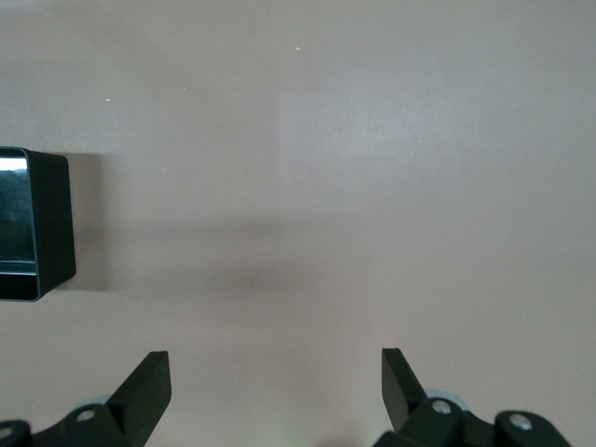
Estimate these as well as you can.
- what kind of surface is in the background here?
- It's a plain, smooth, pale grey-beige surface with a slight sheen.
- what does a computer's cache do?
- It keeps frequently used data close at hand so it can be fetched faster.
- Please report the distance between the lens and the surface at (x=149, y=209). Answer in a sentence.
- The surface at (x=149, y=209) lies at roughly 64 cm from the camera.
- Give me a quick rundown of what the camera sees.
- A mostly bare, pale grey-beige surface fills the view, with soft shadows and a few small specks on it. A dark, box-like object with a glossy face is cut off by the left edge. Two black gripper fingers with visible screws poke in from the bottom.
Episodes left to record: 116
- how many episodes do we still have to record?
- 116 episodes
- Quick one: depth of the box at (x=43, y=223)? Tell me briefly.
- The depth of the box at (x=43, y=223) is 57 cm.
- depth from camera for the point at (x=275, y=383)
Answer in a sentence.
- In camera coordinates, the point at (x=275, y=383) has a depth of 68 cm.
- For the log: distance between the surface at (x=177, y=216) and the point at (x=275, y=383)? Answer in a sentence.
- The real-world distance between the surface at (x=177, y=216) and the point at (x=275, y=383) is approximately 36 cm.
